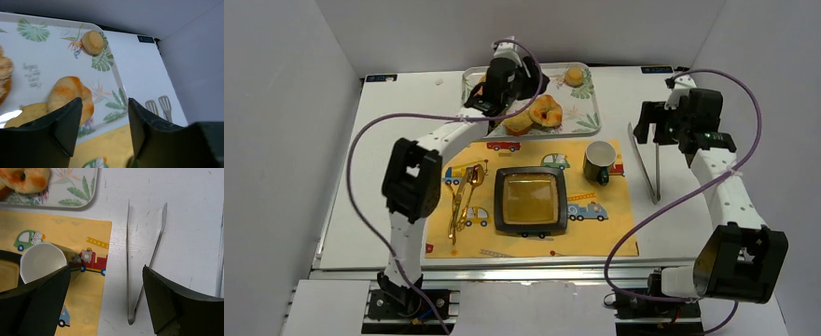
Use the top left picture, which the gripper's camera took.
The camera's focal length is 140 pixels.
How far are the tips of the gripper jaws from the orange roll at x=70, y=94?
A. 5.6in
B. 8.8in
A.
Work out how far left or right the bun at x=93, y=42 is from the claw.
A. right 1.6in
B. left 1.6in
B.
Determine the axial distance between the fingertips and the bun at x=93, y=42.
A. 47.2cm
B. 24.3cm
B.
